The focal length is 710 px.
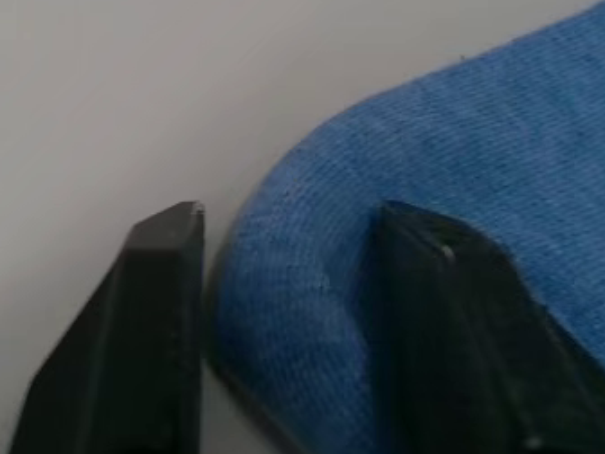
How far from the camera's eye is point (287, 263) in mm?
89

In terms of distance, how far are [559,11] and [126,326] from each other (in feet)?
0.341

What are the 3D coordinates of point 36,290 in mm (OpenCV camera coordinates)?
(-36, 9, 95)

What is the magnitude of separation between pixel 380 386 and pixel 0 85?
0.076 meters

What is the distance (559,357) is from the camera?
6.8 centimetres

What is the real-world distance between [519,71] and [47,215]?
3.00 inches

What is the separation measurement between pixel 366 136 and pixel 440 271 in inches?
1.25

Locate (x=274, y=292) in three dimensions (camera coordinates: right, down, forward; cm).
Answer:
(-0.4, 0.8, 8.7)

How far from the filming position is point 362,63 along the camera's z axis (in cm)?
12.0

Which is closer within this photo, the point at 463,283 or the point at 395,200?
the point at 463,283

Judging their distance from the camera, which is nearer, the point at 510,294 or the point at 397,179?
the point at 510,294

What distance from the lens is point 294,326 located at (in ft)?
0.282

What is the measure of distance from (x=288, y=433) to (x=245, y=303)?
0.016m

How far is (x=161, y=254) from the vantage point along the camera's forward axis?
0.237 ft

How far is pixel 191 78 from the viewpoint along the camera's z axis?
116 mm

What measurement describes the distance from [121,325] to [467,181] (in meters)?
0.057

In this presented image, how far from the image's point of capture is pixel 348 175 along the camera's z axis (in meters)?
0.098

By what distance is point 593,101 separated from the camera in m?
0.115

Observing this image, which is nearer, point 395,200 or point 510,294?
point 510,294

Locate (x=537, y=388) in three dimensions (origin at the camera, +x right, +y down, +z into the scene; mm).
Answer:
(20, 14, 65)

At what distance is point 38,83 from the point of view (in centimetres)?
11.2
